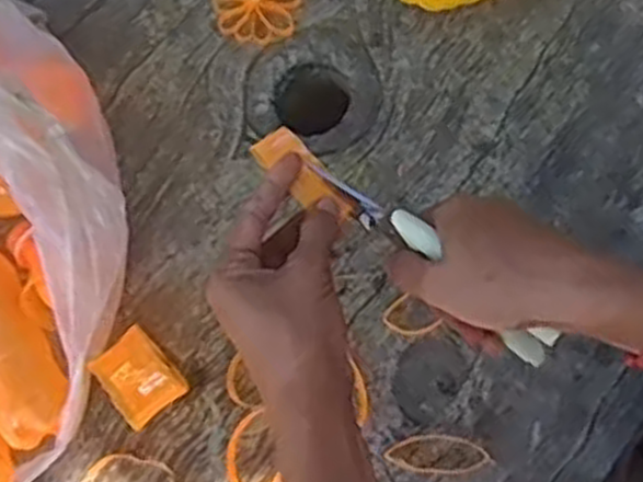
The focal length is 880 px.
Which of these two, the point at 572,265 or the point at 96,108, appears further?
the point at 96,108

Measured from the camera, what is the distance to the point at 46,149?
51.8 cm

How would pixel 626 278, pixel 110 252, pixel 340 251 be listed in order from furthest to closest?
pixel 340 251, pixel 110 252, pixel 626 278

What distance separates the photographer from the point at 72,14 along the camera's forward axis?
66.6 centimetres

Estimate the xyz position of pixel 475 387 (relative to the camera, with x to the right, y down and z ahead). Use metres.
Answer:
(0.103, 0.096, 0.588)

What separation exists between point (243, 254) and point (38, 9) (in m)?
0.318

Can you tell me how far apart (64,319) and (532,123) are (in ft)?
1.120

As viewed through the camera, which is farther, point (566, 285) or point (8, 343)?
point (8, 343)

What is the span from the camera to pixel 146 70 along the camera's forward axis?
2.140 ft

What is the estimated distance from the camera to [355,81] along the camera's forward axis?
64.1cm

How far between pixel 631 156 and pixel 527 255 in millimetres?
254

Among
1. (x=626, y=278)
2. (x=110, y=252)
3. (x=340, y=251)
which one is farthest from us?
(x=340, y=251)

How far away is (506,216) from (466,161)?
0.198 metres

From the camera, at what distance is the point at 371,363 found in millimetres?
595

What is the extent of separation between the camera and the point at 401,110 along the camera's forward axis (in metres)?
0.633

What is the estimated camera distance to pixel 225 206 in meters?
0.628

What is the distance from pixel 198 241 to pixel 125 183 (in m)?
0.068

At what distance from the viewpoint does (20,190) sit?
0.511 metres

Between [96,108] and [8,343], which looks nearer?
[8,343]

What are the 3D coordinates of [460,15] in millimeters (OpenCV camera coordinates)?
(103, -167, 637)

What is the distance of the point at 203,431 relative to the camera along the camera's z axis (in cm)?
59.7

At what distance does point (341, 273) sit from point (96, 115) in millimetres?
208

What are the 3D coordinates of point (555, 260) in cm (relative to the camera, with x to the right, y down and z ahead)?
(10.7, 0.9, 39.6)
